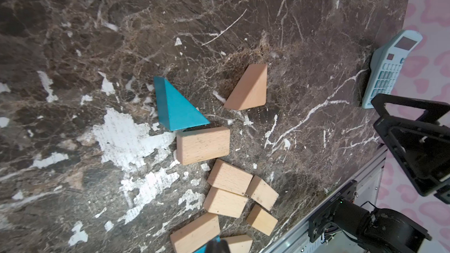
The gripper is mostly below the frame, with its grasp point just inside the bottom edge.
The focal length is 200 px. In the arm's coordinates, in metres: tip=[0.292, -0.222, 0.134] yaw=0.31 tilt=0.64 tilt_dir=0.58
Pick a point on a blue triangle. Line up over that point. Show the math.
Blue triangle: at (178, 115)
Going straight down, the gripper lands at: (145, 163)
Error right in the image ≈ 0.024 m
Error up in the image ≈ 0.047 m
Image right, in the arm's axes = (cos(yaw), sin(yaw)) = (cos(0.31), sin(0.31)) = (0.952, 0.305)
Image up, in the arm's axes = (-sin(yaw), cos(yaw)) = (-0.305, 0.952)
Move = error right × image right + error up × image up = 0.024 × (0.952, 0.305) + 0.047 × (-0.305, 0.952) = (0.009, 0.052) m
Goal = tip + move = (0.292, -0.222) + (0.009, 0.052) = (0.301, -0.170) m
Distance to move = √(0.009² + 0.052²) = 0.053 m
Already lined up (within 0.02 m)? 0.053 ≥ 0.02, so no
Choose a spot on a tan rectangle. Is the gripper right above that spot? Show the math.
Tan rectangle: at (200, 231)
Going straight down, the gripper lands at: (145, 163)
Error right in the image ≈ 0.050 m
Error up in the image ≈ -0.092 m
Image right, in the arm's axes = (cos(yaw), sin(yaw)) = (cos(0.31), sin(0.31)) = (0.952, 0.305)
Image up, in the arm's axes = (-sin(yaw), cos(yaw)) = (-0.305, 0.952)
Move = error right × image right + error up × image up = 0.050 × (0.952, 0.305) + (-0.092) × (-0.305, 0.952) = (0.076, -0.072) m
Goal = tip + move = (0.292, -0.222) + (0.076, -0.072) = (0.368, -0.294) m
Distance to move = √(0.076² + (-0.072)²) = 0.105 m
Lined up (within 0.02 m)? 0.105 ≥ 0.02, so no
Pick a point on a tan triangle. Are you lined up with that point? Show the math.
Tan triangle: at (248, 95)
Going straight down, the gripper lands at: (145, 163)
Error right in the image ≈ 0.102 m
Error up in the image ≈ 0.057 m
Image right, in the arm's axes = (cos(yaw), sin(yaw)) = (cos(0.31), sin(0.31)) = (0.952, 0.305)
Image up, in the arm's axes = (-sin(yaw), cos(yaw)) = (-0.305, 0.952)
Move = error right × image right + error up × image up = 0.102 × (0.952, 0.305) + 0.057 × (-0.305, 0.952) = (0.080, 0.085) m
Goal = tip + move = (0.292, -0.222) + (0.080, 0.085) = (0.372, -0.137) m
Distance to move = √(0.080² + 0.085²) = 0.117 m
Lined up (within 0.02 m)? 0.117 ≥ 0.02, so no
